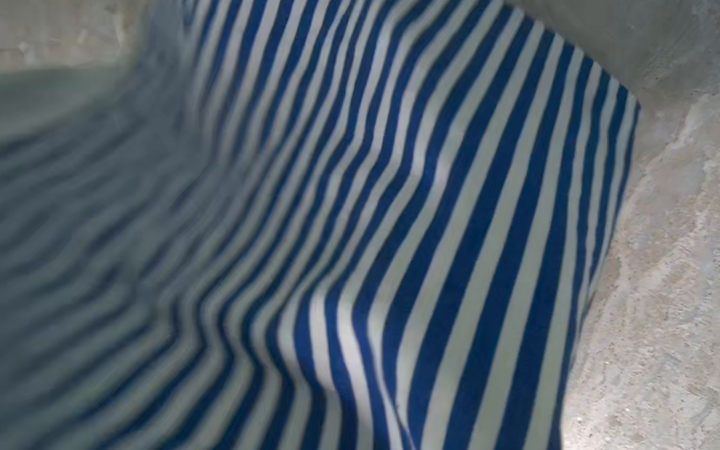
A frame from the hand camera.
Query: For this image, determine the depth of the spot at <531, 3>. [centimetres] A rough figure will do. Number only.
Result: 23
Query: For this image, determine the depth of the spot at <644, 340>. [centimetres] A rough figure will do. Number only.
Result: 20
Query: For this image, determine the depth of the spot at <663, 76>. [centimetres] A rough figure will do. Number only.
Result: 20
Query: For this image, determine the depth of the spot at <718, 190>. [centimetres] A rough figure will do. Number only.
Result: 19
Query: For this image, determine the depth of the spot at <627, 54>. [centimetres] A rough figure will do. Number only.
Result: 21
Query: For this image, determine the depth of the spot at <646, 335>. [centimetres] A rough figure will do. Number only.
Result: 20
